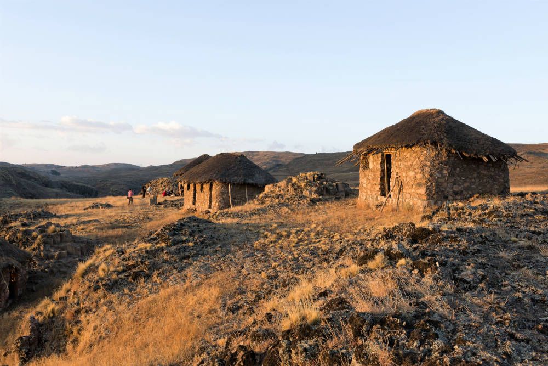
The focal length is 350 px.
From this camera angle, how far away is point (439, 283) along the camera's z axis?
5023 millimetres

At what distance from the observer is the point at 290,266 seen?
8711 millimetres

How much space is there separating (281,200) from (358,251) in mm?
10135

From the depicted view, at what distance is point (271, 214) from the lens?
16.4 meters

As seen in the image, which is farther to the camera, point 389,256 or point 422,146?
point 422,146

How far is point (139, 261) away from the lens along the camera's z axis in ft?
33.3

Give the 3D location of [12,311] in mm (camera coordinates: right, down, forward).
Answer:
(-6899, 3395, 9102)

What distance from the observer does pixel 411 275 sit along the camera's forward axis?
547 centimetres

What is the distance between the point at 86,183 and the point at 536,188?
7419 centimetres

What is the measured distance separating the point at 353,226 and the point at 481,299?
27.4 feet

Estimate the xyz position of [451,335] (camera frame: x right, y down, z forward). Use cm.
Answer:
(188, 161, 365)

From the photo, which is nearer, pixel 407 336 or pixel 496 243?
pixel 407 336

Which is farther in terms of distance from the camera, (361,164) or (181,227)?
(361,164)

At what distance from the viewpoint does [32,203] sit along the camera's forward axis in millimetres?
30203

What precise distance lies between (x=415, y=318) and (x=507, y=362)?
3.22 feet

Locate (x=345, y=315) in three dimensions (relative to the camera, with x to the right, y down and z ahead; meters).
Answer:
(0.91, 1.68, 4.38)

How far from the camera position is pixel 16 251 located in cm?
1085

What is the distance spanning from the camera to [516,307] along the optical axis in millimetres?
4215

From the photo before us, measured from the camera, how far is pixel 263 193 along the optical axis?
20.2 m

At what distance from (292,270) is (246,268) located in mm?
1300

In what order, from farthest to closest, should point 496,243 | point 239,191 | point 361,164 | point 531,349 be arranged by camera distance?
point 239,191 > point 361,164 > point 496,243 > point 531,349

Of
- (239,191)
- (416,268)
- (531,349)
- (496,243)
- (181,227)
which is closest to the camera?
(531,349)

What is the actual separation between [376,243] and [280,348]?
17.6 ft
